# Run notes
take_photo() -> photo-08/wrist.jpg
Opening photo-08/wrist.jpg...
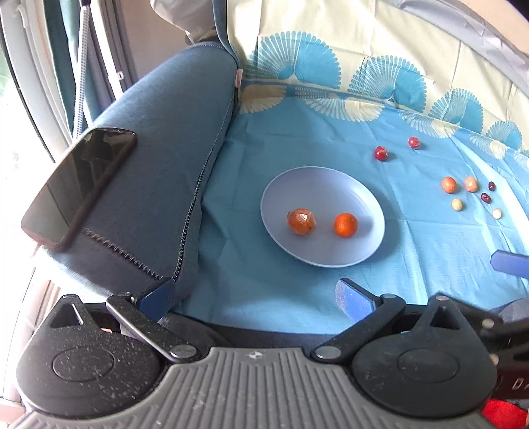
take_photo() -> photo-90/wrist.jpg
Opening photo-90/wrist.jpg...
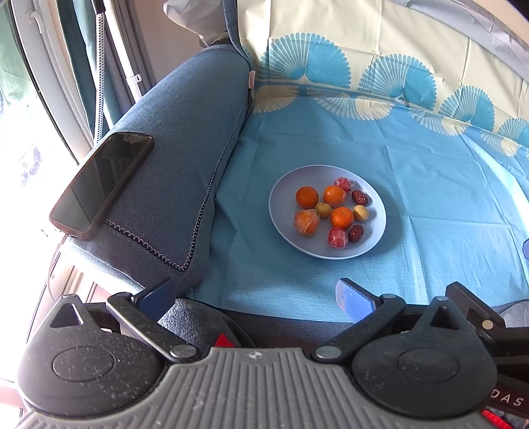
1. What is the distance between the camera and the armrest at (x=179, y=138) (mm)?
336 mm.
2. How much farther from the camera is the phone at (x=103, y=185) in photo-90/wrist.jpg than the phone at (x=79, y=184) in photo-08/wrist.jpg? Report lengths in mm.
43 mm.
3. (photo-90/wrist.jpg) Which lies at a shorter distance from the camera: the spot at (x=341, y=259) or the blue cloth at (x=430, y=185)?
The spot at (x=341, y=259).
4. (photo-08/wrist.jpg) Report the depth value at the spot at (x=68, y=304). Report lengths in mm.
75 mm.
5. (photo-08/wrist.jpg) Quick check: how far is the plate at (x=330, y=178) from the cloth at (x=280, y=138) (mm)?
164 mm.
